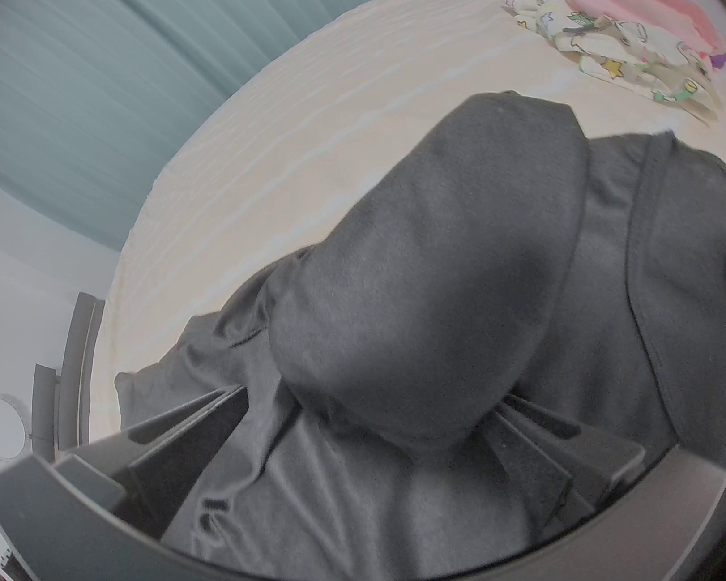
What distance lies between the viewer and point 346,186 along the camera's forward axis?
0.15m

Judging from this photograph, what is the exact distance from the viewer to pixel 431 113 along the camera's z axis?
140 mm

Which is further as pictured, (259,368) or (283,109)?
(283,109)

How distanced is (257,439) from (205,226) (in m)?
0.25

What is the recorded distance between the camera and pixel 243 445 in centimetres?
11.0

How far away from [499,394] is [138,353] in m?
0.41

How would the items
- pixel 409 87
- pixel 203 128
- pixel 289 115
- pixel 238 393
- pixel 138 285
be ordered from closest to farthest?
pixel 238 393, pixel 409 87, pixel 289 115, pixel 138 285, pixel 203 128

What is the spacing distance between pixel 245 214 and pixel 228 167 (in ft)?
0.51

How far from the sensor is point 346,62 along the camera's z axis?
247 millimetres

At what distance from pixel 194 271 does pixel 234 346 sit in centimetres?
13.9

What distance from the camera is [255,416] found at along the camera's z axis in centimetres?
11.3

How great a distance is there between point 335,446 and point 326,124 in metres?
0.26

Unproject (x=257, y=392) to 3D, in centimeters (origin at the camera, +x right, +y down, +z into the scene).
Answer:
(-5.9, 5.8, 11.8)

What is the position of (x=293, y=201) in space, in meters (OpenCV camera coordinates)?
(-0.055, -0.071, 0.171)

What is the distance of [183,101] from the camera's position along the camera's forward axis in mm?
767

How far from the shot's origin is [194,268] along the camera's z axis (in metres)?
0.22

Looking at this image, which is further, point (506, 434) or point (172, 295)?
point (172, 295)

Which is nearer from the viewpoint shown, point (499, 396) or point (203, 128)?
point (499, 396)

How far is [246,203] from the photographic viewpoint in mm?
207

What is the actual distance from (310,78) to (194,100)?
1.14 meters

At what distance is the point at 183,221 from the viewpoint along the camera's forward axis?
0.30 m

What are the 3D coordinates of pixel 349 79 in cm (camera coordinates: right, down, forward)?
(-1.2, -25.4, 21.6)

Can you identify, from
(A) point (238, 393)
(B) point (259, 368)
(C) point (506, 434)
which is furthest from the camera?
(B) point (259, 368)
